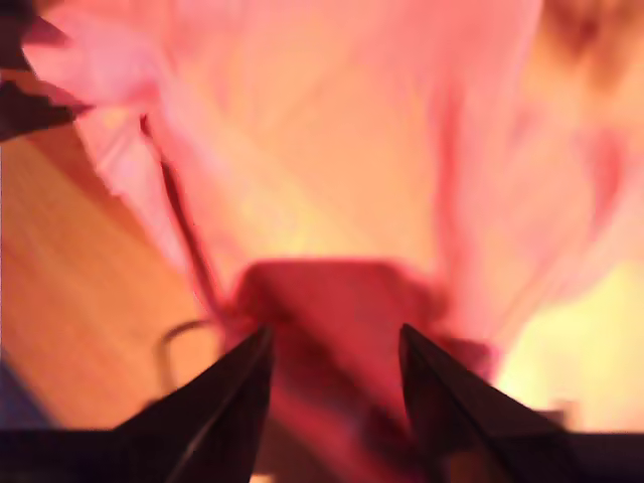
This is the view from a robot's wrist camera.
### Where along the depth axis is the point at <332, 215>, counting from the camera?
22.5cm

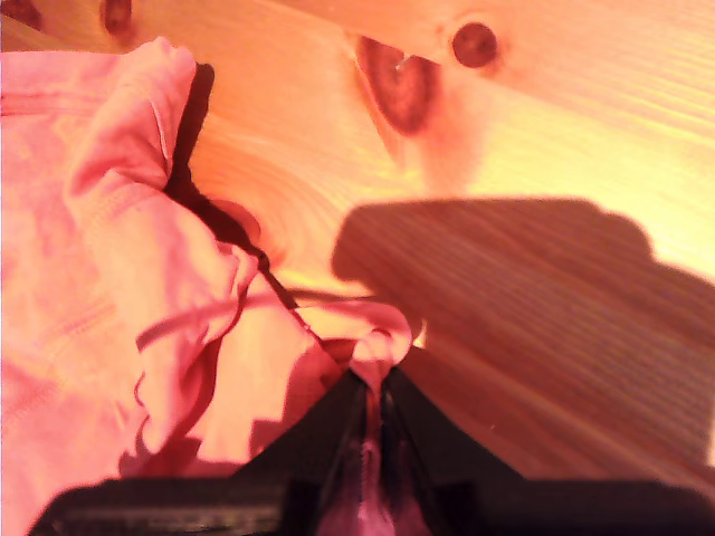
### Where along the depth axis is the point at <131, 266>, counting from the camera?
15.3cm

